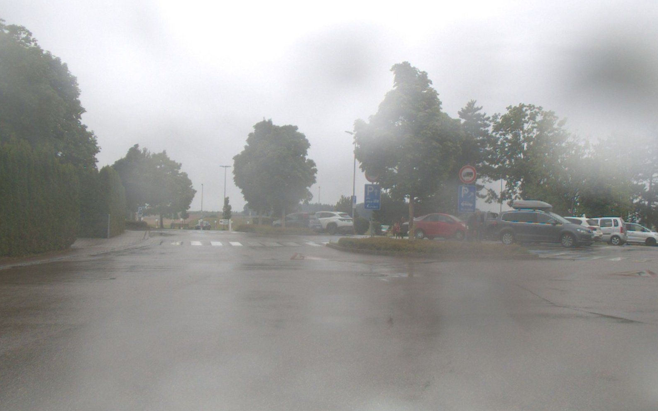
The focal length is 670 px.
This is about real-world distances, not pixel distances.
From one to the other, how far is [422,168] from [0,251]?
13753 mm

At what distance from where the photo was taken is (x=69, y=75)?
142 ft

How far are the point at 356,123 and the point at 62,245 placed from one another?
432 inches

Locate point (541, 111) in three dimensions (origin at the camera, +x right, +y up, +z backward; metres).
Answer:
(23.36, 9.92, -74.27)

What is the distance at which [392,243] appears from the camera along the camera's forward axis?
916 inches

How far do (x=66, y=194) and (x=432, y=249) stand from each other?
1213 centimetres

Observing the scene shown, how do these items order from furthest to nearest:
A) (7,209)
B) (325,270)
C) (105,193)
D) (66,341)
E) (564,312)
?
(105,193) → (7,209) → (325,270) → (564,312) → (66,341)

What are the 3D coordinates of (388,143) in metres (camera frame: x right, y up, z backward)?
(2.04, 2.04, -22.96)

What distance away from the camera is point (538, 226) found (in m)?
33.1

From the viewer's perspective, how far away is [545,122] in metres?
75.0

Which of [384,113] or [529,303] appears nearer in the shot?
[529,303]

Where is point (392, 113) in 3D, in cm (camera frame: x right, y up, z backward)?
(228, 313, -2392)

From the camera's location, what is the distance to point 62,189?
21.3 metres

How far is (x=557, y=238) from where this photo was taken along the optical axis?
32.6m

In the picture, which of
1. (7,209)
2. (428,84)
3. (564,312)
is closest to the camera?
(564,312)

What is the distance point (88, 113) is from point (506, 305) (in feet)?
128

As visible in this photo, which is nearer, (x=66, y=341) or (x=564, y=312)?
(x=66, y=341)

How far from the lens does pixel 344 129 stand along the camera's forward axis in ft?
81.1

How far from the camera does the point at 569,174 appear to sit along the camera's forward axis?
71.0 metres

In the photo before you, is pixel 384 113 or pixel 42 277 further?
pixel 384 113

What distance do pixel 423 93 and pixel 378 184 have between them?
3.54 metres

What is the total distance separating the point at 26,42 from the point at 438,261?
1797cm

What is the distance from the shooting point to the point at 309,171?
44.5 m
